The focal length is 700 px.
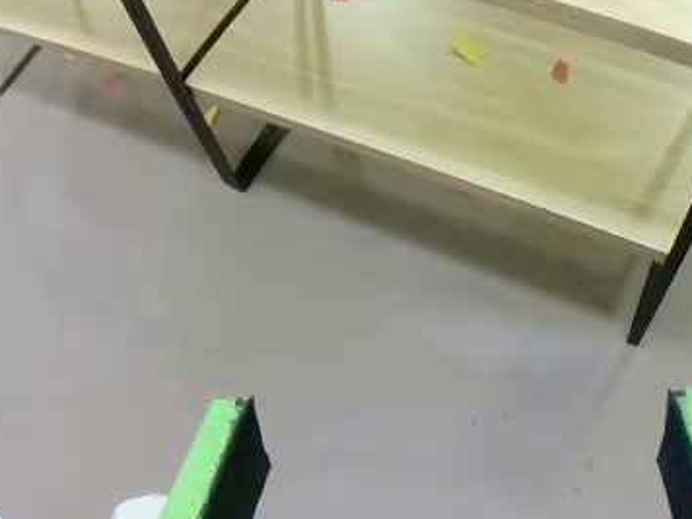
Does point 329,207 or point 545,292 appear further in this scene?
point 329,207

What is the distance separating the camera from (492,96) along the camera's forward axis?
494 mm

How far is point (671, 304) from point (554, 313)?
0.10m

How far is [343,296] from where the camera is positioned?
2.043 feet

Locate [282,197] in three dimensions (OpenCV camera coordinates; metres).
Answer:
(-0.062, -0.060, 0.681)

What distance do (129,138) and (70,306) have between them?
20.0cm

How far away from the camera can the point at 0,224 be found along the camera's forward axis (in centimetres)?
73.7

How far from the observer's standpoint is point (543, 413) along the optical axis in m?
0.54

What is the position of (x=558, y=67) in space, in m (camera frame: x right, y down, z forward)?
(0.157, -0.145, 0.495)

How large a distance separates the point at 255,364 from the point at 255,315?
0.05 m

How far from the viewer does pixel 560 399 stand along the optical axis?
1.792 ft

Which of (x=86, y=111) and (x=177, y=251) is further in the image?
(x=86, y=111)

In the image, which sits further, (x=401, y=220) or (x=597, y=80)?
(x=401, y=220)

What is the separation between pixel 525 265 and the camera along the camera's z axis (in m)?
0.60

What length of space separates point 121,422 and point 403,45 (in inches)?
16.09

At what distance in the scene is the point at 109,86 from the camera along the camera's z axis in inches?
31.46

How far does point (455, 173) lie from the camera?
472mm

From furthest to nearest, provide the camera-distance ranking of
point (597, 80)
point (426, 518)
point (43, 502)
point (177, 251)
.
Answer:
point (177, 251), point (43, 502), point (426, 518), point (597, 80)

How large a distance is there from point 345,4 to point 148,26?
0.553 ft

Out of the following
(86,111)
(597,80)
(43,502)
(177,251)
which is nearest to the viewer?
(597,80)

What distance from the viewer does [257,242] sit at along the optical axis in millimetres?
665

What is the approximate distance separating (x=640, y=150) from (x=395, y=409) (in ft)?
0.93

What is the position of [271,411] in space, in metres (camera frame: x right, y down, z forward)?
(-0.065, 0.129, 0.589)
